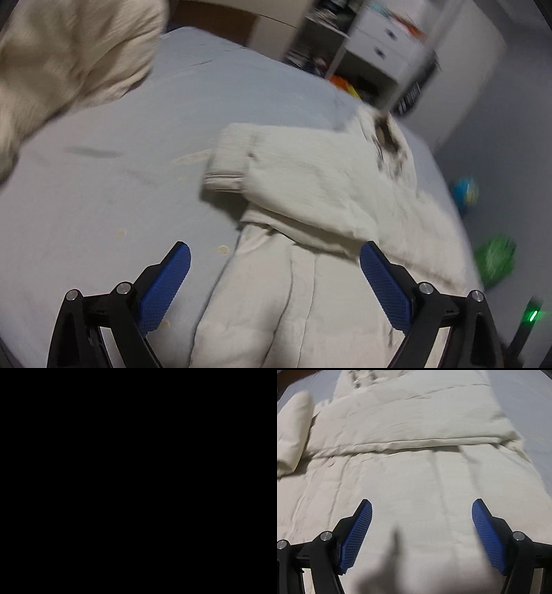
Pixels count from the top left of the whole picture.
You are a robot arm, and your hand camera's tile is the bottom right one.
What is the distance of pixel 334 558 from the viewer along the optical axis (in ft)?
0.23

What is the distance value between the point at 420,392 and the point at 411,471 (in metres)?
0.15

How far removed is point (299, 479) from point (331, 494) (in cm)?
11.5

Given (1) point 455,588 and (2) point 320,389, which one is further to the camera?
(2) point 320,389

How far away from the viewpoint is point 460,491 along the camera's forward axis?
0.17m

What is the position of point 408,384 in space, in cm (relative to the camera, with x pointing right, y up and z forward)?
(-1.4, 18.4, 28.2)

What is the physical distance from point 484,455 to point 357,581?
0.614ft

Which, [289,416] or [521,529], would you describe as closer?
[521,529]

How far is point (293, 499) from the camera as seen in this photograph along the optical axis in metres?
0.23

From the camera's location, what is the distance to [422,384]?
26.9 centimetres

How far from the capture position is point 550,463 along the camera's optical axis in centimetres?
17.7

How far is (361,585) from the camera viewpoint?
12.9 cm

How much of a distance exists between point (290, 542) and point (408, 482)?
196mm

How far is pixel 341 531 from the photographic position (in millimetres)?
84

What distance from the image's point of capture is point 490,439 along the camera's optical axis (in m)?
0.19

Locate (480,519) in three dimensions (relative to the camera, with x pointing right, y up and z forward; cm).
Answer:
(4.2, -2.5, 10.1)

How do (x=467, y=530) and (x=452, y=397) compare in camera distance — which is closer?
(x=467, y=530)

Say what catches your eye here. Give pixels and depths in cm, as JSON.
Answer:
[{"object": "coat", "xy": [413, 490], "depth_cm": 18.5}]
